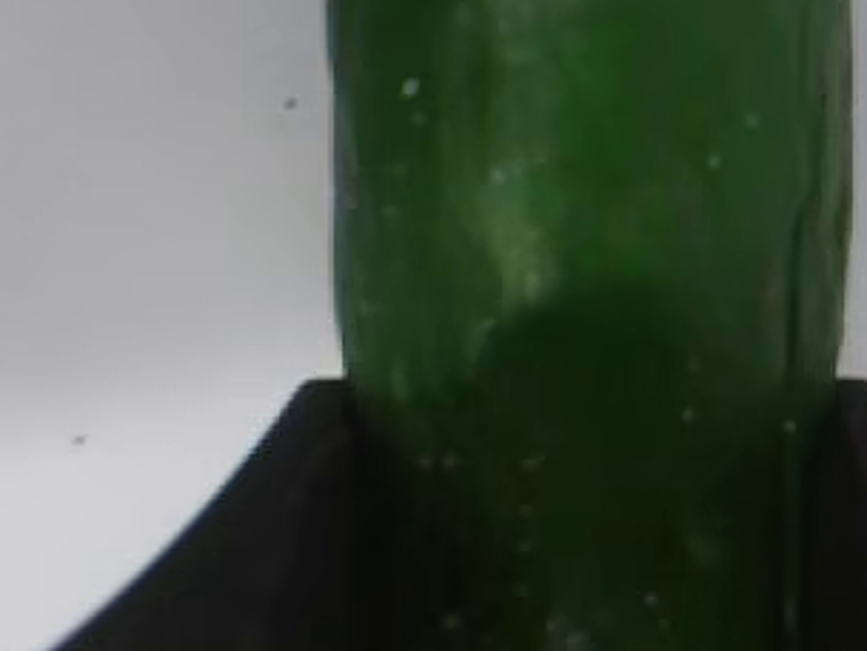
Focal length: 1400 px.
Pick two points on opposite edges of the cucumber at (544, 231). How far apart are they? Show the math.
Real span ≈ 4.1 cm
Edges: (335, 231), (851, 231)
Span in the image = 851 − 335 = 516 px
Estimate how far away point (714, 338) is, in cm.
10.1
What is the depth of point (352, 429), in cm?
10.7
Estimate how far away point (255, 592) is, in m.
0.084
